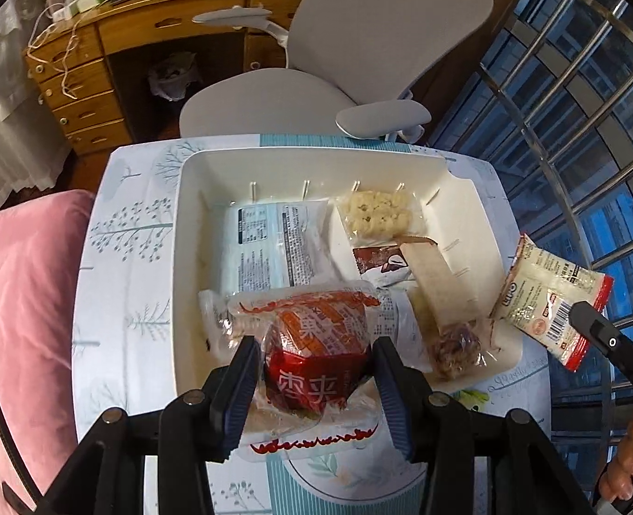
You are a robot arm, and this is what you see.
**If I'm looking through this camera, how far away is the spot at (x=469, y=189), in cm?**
around 29.7 cm

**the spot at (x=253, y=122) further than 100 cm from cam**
no

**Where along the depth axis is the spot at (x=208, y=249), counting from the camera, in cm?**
around 28.6 cm

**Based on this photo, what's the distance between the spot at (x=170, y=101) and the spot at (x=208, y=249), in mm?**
around 1232 mm

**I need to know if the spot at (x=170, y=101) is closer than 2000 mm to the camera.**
yes

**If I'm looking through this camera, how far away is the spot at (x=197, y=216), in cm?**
around 26.8 cm

